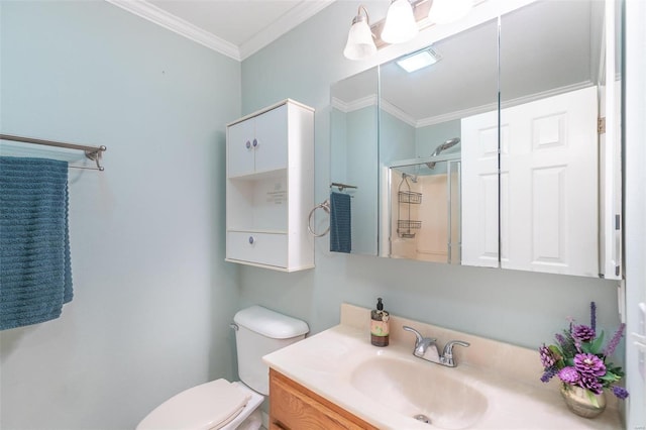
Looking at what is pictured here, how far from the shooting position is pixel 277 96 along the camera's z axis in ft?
5.60

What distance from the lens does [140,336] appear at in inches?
59.7

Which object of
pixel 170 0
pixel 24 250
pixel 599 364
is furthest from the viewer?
pixel 170 0

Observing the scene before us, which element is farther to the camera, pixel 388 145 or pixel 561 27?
pixel 388 145

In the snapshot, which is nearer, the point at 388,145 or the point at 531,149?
the point at 531,149

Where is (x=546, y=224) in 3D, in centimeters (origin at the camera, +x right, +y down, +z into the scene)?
(63, 3, 82)

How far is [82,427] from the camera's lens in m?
1.34

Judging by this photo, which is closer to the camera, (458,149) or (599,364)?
(599,364)

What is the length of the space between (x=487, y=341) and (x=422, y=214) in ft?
1.54

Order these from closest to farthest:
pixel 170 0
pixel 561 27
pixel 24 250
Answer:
pixel 561 27, pixel 24 250, pixel 170 0

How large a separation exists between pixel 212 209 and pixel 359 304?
1.08 metres

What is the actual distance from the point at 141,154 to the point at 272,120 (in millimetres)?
722

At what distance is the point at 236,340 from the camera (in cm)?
171

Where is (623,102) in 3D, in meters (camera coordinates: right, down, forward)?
(0.72, -0.27, 0.70)

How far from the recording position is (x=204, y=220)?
1.77 metres

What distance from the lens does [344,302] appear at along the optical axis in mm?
1372

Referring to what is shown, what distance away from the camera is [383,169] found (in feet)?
3.93

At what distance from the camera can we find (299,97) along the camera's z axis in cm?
158

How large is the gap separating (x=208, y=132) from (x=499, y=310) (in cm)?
175

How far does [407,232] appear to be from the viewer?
1119mm

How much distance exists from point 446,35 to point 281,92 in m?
0.94

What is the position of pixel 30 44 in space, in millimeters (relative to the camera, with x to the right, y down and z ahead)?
(-1240, -722, 1229)

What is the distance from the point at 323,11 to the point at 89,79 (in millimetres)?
1179
